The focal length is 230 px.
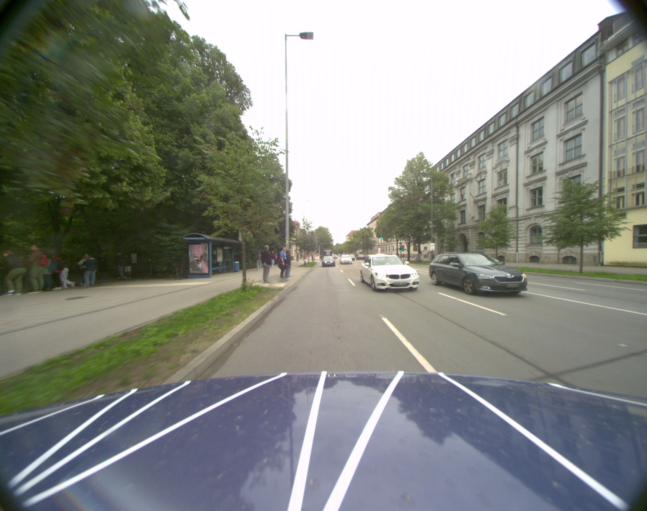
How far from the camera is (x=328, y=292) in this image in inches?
356

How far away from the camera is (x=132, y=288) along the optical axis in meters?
10.8

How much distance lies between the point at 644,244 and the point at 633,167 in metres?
6.49

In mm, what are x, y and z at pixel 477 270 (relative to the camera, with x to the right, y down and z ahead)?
(5493, 451, 8194)

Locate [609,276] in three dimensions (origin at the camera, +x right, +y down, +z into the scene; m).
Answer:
(15.76, 1.02, 12.58)

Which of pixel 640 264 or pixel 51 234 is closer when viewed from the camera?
pixel 51 234

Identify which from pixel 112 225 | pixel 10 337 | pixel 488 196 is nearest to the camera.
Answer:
pixel 10 337

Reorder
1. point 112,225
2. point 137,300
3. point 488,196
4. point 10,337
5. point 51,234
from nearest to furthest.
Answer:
point 51,234
point 10,337
point 137,300
point 112,225
point 488,196

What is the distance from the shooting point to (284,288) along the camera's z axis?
10.2 meters

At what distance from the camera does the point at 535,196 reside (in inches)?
1162

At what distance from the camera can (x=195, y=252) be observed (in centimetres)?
1342

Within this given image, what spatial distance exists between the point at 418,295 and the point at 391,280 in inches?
73.6

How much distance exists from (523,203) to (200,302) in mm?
38302

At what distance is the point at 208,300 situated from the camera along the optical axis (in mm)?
6847

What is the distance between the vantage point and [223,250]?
1806 centimetres

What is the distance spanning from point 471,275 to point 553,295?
2314mm

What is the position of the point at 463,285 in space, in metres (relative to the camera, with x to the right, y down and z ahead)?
(5.10, 1.00, 8.33)

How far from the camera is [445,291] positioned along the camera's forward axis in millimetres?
8471

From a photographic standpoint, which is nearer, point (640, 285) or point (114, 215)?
point (640, 285)

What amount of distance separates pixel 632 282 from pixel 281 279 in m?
17.7

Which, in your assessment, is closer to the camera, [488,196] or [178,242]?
[178,242]

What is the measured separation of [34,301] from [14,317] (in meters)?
2.85

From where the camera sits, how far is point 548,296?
23.0 feet
